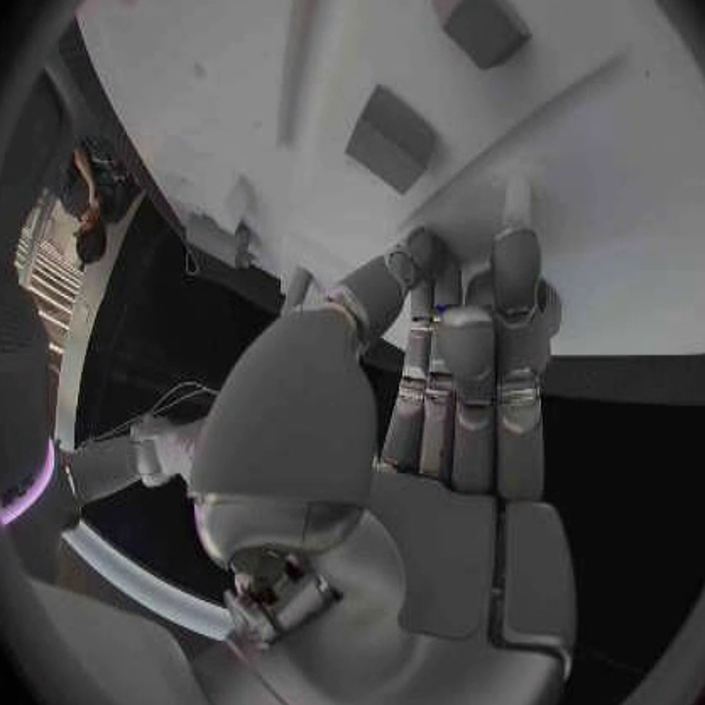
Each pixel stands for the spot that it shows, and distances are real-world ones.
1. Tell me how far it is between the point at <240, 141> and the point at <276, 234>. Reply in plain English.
The estimated distance from the point at <276, 234> to the point at <240, 141> is 0.087 m.
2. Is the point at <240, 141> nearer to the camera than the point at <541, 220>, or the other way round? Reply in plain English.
Measured from the camera, the closer of the point at <541, 220> and the point at <240, 141> is the point at <541, 220>.
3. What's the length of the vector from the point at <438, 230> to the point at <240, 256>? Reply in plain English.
distance from the point at <438, 230> to the point at <240, 256> is roughly 0.191 m
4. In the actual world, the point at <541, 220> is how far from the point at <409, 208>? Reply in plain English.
From the point at <541, 220> to the point at <409, 208> it is 0.056 m.
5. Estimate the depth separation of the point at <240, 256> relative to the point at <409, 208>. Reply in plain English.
From the camera, the point at <240, 256> is more distant than the point at <409, 208> by 0.118 m.
